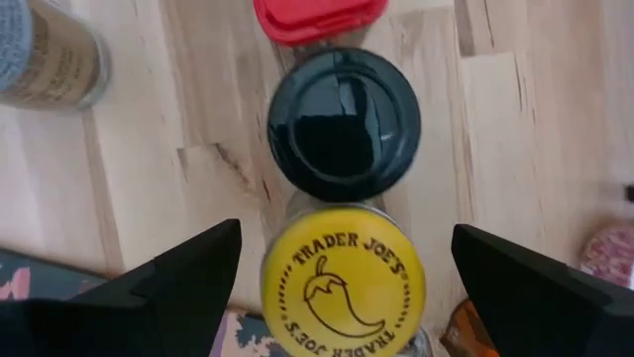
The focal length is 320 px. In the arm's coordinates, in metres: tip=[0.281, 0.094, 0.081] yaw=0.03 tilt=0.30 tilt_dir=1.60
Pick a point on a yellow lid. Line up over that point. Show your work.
Yellow lid: pixel (344, 276)
Where the gripper would land: (349, 234)
Gap right in the picture ≈ -0.003 m
Gap up in the picture ≈ -0.007 m
Picture right, in the arm's axes = (cos(yaw), sin(yaw)) = (cos(0.03), sin(0.03)) = (1.000, 0.030)
Picture up, in the arm's axes = (-sin(yaw), cos(yaw)) = (-0.030, 1.000)
Move = gap right × picture right + gap up × picture up = -0.003 × (1.000, 0.030) + (-0.007) × (-0.030, 1.000) = (-0.003, -0.007) m
Goal = tip + move = (0.281, 0.094) + (-0.003, -0.007) = (0.278, 0.087) m
Distance to move = √((-0.003)² + (-0.007)²) = 0.008 m
Lined up already (within 0.02 m)? 0.008 < 0.02, so yes
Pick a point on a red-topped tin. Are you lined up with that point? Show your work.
Red-topped tin: pixel (298, 21)
Where the gripper would land: (349, 234)
Gap right in the picture ≈ -0.018 m
Gap up in the picture ≈ 0.073 m
Picture right, in the arm's axes = (cos(yaw), sin(yaw)) = (cos(0.03), sin(0.03)) = (1.000, 0.030)
Picture up, in the arm's axes = (-sin(yaw), cos(yaw)) = (-0.030, 1.000)
Move = gap right × picture right + gap up × picture up = -0.018 × (1.000, 0.030) + 0.073 × (-0.030, 1.000) = (-0.020, 0.072) m
Goal = tip + move = (0.281, 0.094) + (-0.020, 0.072) = (0.261, 0.166) m
Distance to move = √((-0.020)² + 0.072²) = 0.075 m
Lined up (within 0.02 m)? 0.075 ≥ 0.02, so no
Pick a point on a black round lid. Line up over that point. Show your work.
Black round lid: pixel (344, 113)
Where the gripper would land: (349, 234)
Gap right in the picture ≈ -0.004 m
Gap up in the picture ≈ 0.038 m
Picture right, in the arm's axes = (cos(yaw), sin(yaw)) = (cos(0.03), sin(0.03)) = (1.000, 0.030)
Picture up, in the arm's axes = (-sin(yaw), cos(yaw)) = (-0.030, 1.000)
Move = gap right × picture right + gap up × picture up = -0.004 × (1.000, 0.030) + 0.038 × (-0.030, 1.000) = (-0.005, 0.038) m
Goal = tip + move = (0.281, 0.094) + (-0.005, 0.038) = (0.276, 0.132) m
Distance to move = √((-0.005)² + 0.038²) = 0.038 m
Lined up already (within 0.02 m)? 0.038 ≥ 0.02, so no
